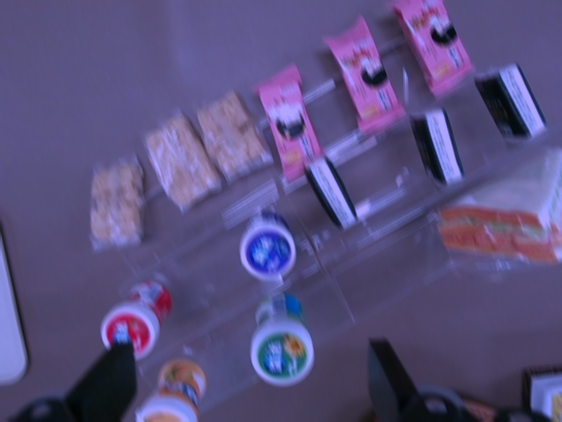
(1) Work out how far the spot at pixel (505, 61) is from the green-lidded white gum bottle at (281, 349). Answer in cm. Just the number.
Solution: 47.6
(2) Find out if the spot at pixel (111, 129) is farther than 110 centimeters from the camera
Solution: No
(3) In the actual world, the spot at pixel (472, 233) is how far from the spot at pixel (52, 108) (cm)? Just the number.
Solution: 53.7
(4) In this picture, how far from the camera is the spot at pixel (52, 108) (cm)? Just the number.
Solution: 53.0
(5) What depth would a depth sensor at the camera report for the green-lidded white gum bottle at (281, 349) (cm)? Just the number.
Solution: 34.4
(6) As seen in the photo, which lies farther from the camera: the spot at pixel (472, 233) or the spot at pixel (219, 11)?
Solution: spot at pixel (219, 11)
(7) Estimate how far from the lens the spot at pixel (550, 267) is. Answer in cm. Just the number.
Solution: 57.8
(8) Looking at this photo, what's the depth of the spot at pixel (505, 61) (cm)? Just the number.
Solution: 52.7
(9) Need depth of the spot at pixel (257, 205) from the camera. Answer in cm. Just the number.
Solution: 55.4
